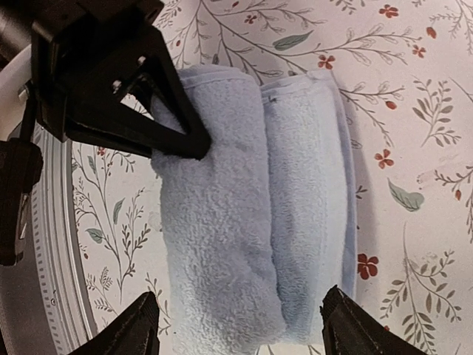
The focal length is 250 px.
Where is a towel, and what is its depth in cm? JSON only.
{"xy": [216, 203], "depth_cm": 12.8}
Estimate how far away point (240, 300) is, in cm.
11.4
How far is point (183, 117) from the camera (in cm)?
13.8
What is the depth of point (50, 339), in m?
0.26
